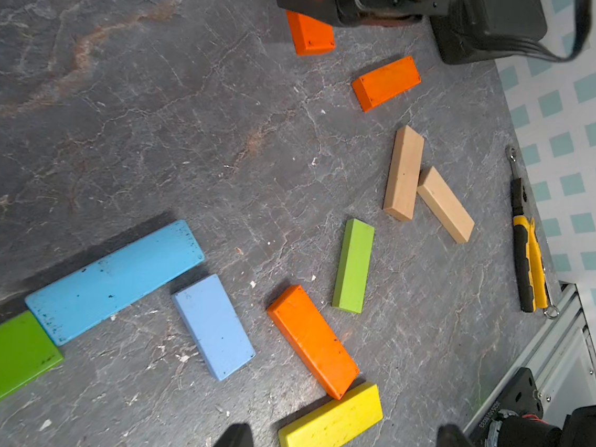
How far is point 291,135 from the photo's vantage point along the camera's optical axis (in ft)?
0.99

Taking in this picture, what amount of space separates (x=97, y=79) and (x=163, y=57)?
4.5cm

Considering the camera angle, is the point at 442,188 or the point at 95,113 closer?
the point at 95,113

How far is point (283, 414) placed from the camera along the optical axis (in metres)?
0.26

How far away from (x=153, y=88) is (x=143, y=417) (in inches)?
7.73

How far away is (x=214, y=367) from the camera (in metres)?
0.23

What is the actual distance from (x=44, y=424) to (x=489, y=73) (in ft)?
1.92

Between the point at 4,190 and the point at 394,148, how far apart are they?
0.30 metres

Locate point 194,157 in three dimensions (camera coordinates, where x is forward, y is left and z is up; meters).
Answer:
(0.260, 0.070, 0.043)

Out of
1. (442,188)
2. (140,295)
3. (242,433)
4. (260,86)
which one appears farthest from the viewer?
(442,188)

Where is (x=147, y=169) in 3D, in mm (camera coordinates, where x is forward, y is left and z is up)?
(244, 95, 32)

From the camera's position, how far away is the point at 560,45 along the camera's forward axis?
47.3 centimetres

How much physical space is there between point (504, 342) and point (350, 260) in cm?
26.9

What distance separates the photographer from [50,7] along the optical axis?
9.20 inches

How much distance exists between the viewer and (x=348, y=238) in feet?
1.00

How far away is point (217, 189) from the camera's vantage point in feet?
0.87

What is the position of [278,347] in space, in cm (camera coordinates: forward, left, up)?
(26.6, 1.3, -8.8)

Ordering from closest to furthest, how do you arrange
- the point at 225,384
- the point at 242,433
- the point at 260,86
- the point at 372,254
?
1. the point at 242,433
2. the point at 225,384
3. the point at 260,86
4. the point at 372,254

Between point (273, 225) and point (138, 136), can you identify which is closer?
point (138, 136)

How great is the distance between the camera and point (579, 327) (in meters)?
0.52

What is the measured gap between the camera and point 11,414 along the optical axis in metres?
0.19

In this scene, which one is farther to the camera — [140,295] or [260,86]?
[260,86]

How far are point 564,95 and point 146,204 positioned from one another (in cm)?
56.4
